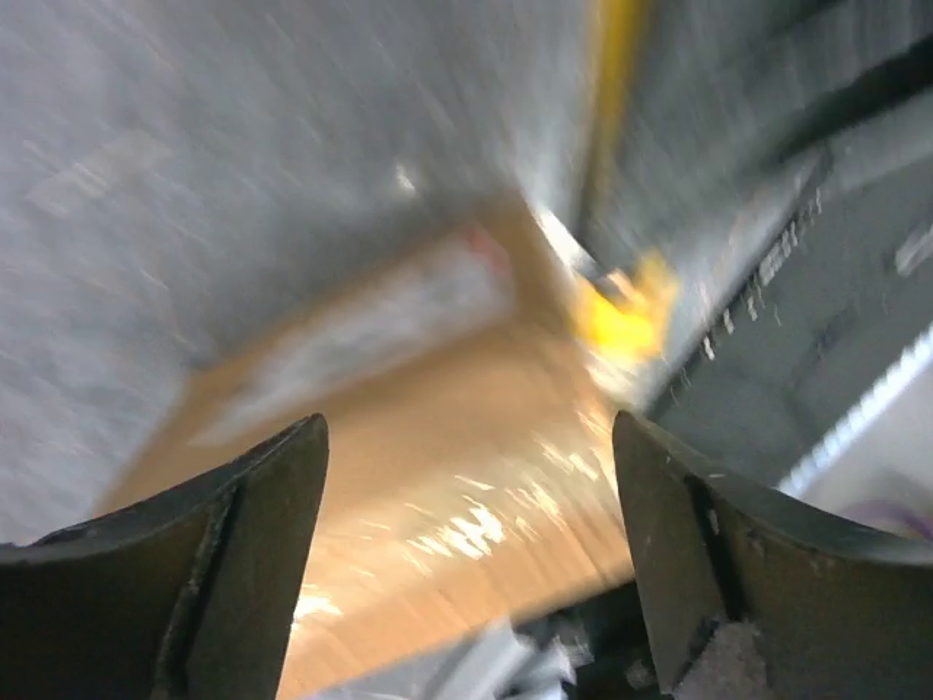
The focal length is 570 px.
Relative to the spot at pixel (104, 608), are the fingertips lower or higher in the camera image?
higher
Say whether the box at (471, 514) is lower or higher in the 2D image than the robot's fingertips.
lower
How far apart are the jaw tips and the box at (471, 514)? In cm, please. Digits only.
5.4
